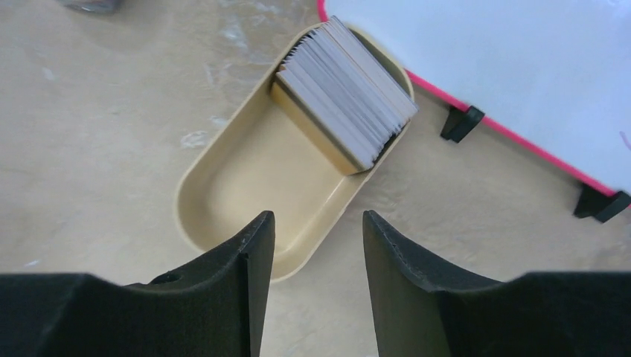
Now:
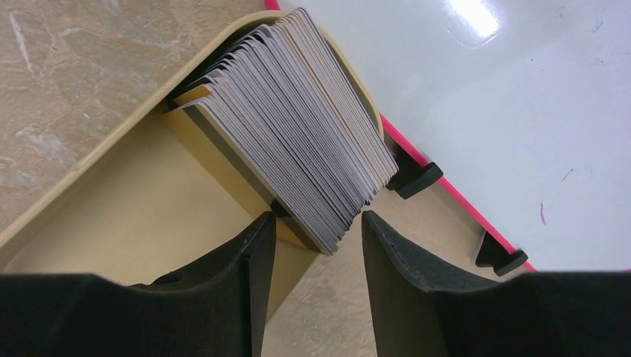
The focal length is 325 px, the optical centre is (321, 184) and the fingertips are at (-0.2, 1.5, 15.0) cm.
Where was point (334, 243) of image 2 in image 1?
[372, 164]
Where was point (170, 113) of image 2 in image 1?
[272, 89]
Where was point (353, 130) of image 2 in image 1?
[375, 81]
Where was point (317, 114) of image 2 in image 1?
[348, 73]
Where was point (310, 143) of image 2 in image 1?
[346, 93]
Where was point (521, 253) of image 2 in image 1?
[621, 193]
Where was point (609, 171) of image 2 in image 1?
out of view
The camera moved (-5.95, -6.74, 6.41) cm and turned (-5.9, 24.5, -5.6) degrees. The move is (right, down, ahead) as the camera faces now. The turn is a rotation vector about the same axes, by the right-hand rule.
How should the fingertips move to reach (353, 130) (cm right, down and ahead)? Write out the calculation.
In image 1: (375, 81)
Lens distortion: small
Without the rotation = (375, 81) rotated by (5.9, -24.5, 5.6) degrees = (245, 40)
Shift in x = 245 - 353 = -108 px
Pixels from centre = 245 - 321 = -76 px
Depth = (focal length · move right - pixels from centre · move ahead) / shift = (325 · (-5.95) - (-76) · 6.41) / (-108) = (-1933.75 - (-487.16)) / (-108) = -1446.59 / (-108) = 13.4 cm
Right of the camera = (x - centre x) · depth / focal length = (353 - 321) · 13.4 / 325 = 1.3 cm
Down from the camera = (y - centre y) · depth / focal length = (130 - 184) · 13.4 / 325 = -2.2 cm
From the fingertips = (right, down, depth) - fingertips = (1.3, -2.2, 13.4) - (-0.2, 1.5, 15.0) = (1.5, -3.7, -1.6) cm
Between the fingers? no
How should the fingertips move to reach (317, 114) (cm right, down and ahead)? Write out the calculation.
In image 1: (348, 73)
Lens distortion: small
Without the rotation = (348, 73) rotated by (5.9, -24.5, 5.6) degrees = (216, 23)
Shift in x = 216 - 317 = -101 px
Pixels from centre = 216 - 321 = -105 px
Depth = (focal length · move right - pixels from centre · move ahead) / shift = (325 · (-5.95) - (-105) · 6.41) / (-101) = (-1933.75 - (-673.05)) / (-101) = -1260.7 / (-101) = 12.5 cm
Right of the camera = (x - centre x) · depth / focal length = (317 - 321) · 12.5 / 325 = -0.2 cm
Down from the camera = (y - centre y) · depth / focal length = (114 - 184) · 12.5 / 325 = -2.7 cm
From the fingertips = (right, down, depth) - fingertips = (-0.2, -2.7, 12.5) - (-0.2, 1.5, 15.0) = (0.0, -4.2, -2.5) cm
Between the fingers? no
